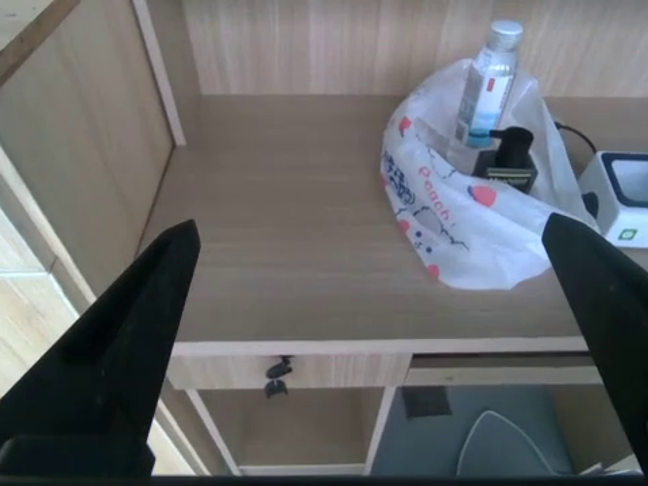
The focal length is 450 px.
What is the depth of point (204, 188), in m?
0.562
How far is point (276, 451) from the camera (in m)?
0.879
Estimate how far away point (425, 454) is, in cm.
103.1
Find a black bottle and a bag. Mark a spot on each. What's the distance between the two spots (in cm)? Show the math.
Black bottle: at (504, 164), depth ≈ 47.0 cm
Bag: at (470, 222), depth ≈ 44.9 cm
Offset in the image plane ≈ 7.6 cm
Depth offset = 47.0 - 44.9 = 2.1 cm
Distance = sqrt(offset in the image plane^2 + depth offset^2) = sqrt(7.6^2 + 2.1^2) = 7.9 cm
